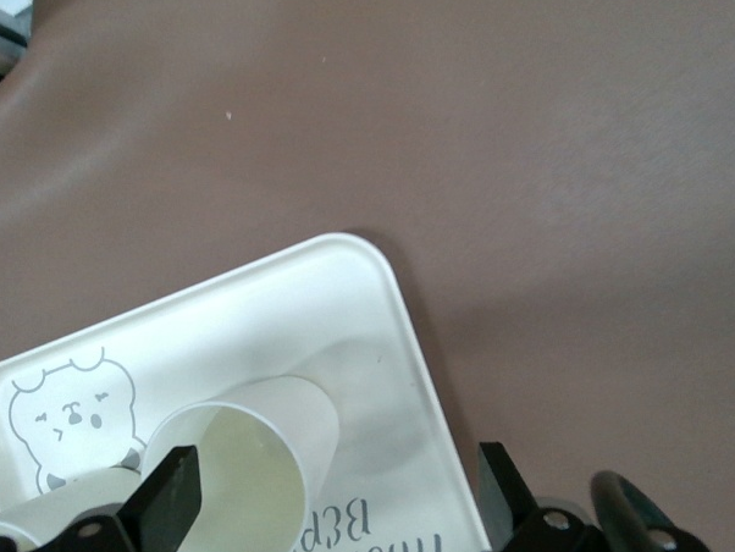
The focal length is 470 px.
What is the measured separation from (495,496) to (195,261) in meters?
0.224

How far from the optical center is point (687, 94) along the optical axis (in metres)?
0.227

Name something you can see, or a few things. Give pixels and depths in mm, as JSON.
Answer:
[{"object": "tray", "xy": [343, 302], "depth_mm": 265}]

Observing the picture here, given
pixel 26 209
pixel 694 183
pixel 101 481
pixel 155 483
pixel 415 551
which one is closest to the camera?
pixel 155 483

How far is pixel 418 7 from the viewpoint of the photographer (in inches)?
9.93

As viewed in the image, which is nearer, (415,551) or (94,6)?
(415,551)

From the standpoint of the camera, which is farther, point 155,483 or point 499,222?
point 499,222

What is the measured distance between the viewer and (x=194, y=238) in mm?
287

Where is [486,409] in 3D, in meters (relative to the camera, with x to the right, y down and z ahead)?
(0.064, 0.072, 0.255)

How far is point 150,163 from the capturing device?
0.953ft

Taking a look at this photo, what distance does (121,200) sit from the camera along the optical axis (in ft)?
0.972

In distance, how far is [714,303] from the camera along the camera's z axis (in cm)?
22.8

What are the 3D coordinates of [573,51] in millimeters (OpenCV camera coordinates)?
(104, -113, 237)

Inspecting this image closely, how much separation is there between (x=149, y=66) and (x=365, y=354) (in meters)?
0.218

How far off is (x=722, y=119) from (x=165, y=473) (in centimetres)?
27.7

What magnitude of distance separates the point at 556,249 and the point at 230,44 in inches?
8.58

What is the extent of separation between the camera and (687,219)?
22.9cm

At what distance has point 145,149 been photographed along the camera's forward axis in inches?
11.45
